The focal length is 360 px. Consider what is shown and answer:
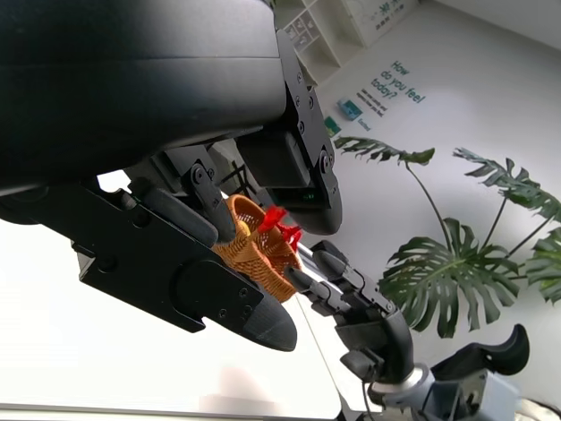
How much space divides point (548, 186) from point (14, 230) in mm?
3005

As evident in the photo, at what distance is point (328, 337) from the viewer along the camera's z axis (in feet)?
2.45

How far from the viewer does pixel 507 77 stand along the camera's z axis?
9.528 feet

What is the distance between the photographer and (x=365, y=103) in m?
3.64

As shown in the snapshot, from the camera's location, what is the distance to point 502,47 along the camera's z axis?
303.4cm

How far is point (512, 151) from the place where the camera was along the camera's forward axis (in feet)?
8.74

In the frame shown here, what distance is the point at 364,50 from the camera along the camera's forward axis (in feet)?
12.92

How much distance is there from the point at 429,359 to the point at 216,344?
2.33 metres

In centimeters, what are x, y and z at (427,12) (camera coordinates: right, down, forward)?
(153.4, -206.6, 365.9)

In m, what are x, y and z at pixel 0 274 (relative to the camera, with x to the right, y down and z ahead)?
(-0.219, 0.050, 0.276)

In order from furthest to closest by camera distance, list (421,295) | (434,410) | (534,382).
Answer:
(534,382) > (421,295) > (434,410)

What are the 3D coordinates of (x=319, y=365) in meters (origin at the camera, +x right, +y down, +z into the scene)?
(0.069, 0.273, 0.622)

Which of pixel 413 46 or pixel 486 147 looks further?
pixel 413 46

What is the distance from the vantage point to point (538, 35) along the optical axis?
110.77 inches

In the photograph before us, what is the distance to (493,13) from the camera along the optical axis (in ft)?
9.99

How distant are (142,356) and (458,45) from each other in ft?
12.66

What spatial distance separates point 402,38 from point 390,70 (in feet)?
1.35

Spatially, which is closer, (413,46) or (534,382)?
(534,382)

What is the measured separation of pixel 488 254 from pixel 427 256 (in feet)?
0.86

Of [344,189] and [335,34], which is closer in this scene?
[344,189]

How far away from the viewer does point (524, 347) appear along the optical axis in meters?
1.39

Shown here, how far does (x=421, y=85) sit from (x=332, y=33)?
1279 mm

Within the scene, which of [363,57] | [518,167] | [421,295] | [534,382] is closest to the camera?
[421,295]
